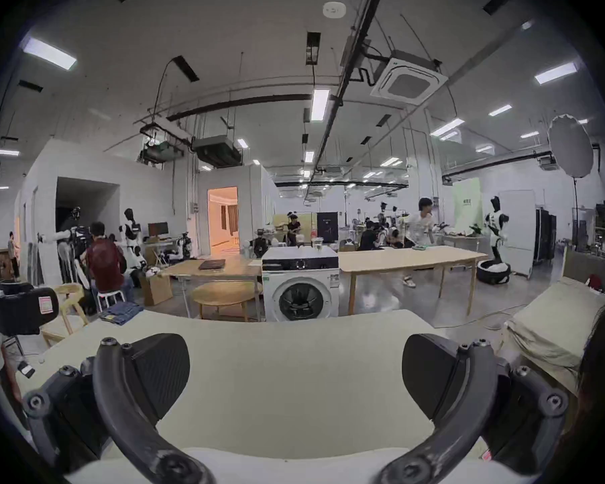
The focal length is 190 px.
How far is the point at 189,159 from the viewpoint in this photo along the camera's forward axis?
17.190 feet

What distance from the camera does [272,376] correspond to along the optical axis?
58.5 cm

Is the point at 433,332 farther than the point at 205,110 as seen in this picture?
No

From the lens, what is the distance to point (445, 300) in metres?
2.164

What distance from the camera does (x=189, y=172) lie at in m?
5.323

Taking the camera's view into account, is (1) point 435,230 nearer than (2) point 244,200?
Yes

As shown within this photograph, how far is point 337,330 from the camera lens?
90.2cm

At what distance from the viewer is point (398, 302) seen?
240.8 centimetres

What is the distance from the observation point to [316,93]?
2.772 metres

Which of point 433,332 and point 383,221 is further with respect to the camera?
point 383,221

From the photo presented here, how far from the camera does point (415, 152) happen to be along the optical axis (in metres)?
5.354

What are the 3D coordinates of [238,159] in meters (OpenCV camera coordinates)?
(-2.116, -2.790, 5.795)

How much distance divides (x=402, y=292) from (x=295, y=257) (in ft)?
7.243

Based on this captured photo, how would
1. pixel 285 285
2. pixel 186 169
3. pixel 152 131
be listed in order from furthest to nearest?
pixel 186 169, pixel 152 131, pixel 285 285

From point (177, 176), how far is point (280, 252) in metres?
5.690

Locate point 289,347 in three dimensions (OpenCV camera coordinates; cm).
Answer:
(-5.5, 47.4, 77.2)

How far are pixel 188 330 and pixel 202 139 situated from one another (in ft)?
17.556

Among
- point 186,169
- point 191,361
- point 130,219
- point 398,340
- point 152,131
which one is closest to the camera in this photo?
point 191,361

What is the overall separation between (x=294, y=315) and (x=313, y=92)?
3.529 meters

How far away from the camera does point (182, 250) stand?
3.394 meters

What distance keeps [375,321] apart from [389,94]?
348.9 cm

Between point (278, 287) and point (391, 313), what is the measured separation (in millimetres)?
832

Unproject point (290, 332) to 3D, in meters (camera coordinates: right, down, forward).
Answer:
(-0.058, 0.464, 0.903)
